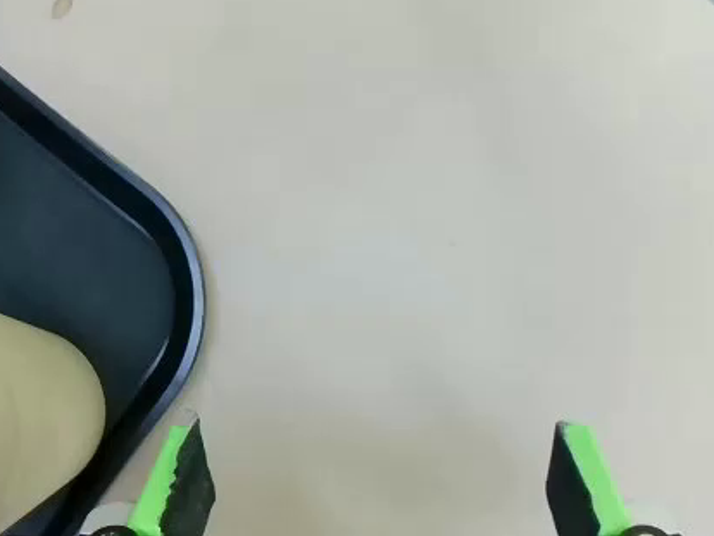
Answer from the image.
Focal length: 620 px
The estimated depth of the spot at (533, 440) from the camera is 255 millimetres.
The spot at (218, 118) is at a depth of 260 millimetres.
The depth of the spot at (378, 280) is 258 millimetres.
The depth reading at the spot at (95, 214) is 245 millimetres.
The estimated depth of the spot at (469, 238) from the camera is 265 millimetres.
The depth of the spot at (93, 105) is 254 millimetres.
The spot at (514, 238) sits 268 millimetres from the camera.
